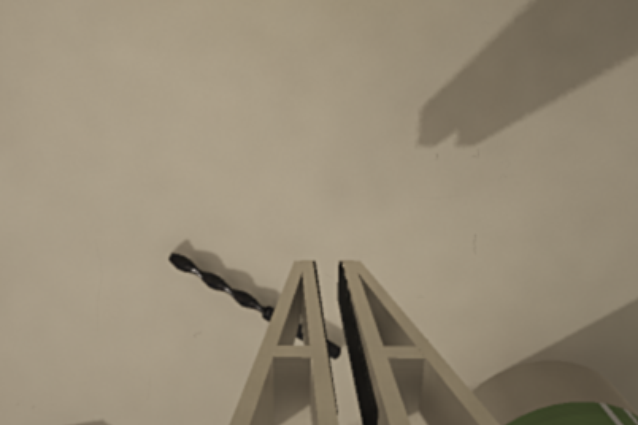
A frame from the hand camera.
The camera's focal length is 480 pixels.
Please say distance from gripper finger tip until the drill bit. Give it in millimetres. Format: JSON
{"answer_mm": 37}
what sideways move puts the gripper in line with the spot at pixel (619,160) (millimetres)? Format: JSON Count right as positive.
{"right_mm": 73}
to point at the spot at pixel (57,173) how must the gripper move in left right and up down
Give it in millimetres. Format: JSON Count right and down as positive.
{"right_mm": -66, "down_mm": -13}
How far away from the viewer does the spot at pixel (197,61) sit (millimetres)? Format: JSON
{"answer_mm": 111}
